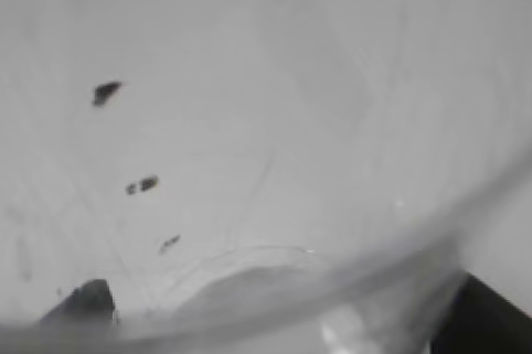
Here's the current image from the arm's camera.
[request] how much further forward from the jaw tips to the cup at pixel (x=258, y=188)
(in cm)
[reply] Approx. 4.0 cm
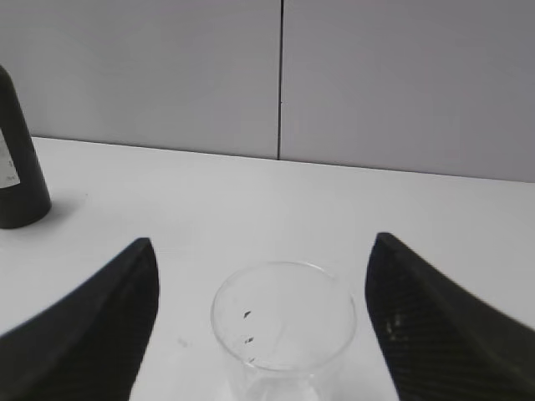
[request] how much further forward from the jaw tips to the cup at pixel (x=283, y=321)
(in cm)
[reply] Approx. 13.6 cm
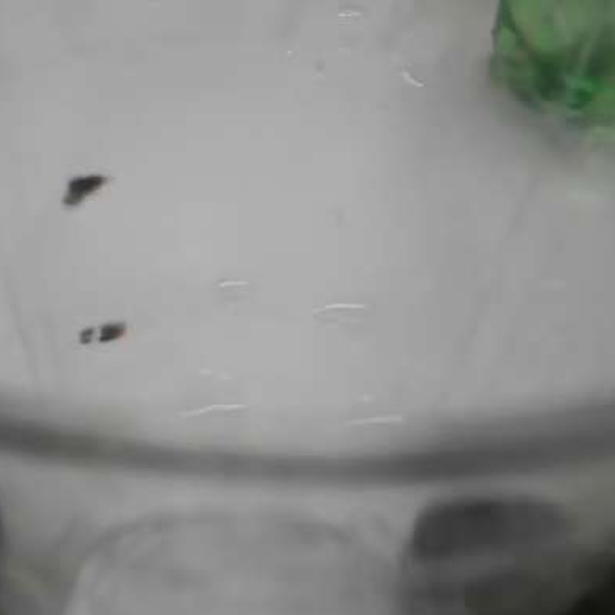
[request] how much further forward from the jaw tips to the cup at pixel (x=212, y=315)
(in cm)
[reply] Approx. 5.9 cm
